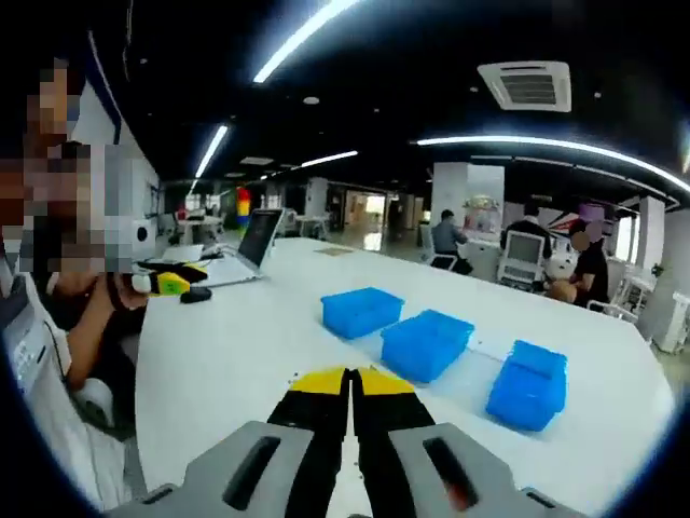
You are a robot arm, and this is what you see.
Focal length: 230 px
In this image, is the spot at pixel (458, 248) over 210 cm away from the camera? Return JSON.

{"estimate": true}

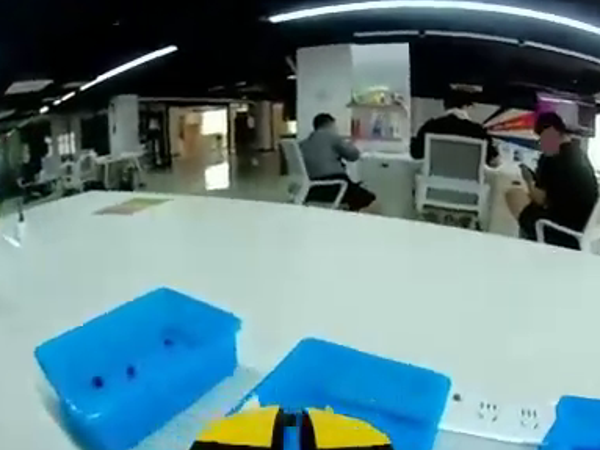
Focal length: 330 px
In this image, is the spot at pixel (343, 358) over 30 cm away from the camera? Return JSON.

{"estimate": false}

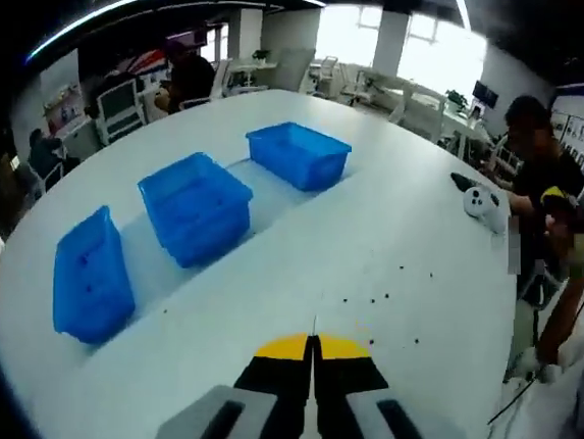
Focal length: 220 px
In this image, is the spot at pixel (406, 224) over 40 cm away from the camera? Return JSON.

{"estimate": false}

